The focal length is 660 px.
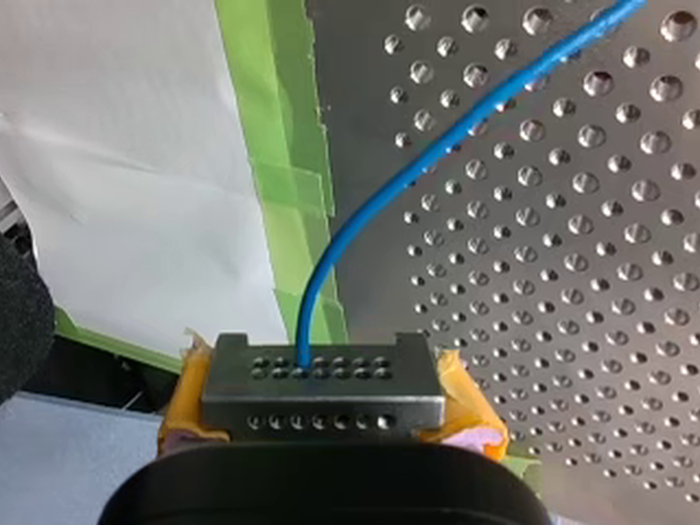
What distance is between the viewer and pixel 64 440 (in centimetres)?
55.5

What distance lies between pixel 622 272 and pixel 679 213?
0.035 meters

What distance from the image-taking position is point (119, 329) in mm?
528

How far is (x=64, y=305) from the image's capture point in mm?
551

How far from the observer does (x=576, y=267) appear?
279mm

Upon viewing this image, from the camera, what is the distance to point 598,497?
38.7 centimetres

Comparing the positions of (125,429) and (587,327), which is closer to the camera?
(587,327)

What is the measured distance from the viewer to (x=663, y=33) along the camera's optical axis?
0.204 metres

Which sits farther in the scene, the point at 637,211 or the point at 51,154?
the point at 51,154

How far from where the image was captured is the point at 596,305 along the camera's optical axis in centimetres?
28.7

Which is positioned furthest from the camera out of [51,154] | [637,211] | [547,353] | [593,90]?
[51,154]

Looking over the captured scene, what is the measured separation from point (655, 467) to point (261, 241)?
236mm

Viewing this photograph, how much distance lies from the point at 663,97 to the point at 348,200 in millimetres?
136

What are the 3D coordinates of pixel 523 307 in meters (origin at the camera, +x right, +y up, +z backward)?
(0.079, -0.021, -0.306)

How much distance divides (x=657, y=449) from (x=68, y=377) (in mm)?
763

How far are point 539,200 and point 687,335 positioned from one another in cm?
8.5

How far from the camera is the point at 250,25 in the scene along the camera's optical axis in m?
0.263

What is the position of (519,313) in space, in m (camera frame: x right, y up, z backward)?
(0.079, -0.024, -0.314)

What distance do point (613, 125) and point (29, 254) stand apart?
49.2cm

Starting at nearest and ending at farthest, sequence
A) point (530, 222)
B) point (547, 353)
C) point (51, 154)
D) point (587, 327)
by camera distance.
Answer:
point (530, 222) < point (587, 327) < point (547, 353) < point (51, 154)

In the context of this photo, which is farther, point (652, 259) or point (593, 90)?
point (652, 259)

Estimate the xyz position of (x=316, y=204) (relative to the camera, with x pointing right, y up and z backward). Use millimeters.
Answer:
(-16, 28, -317)

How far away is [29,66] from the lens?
0.368m
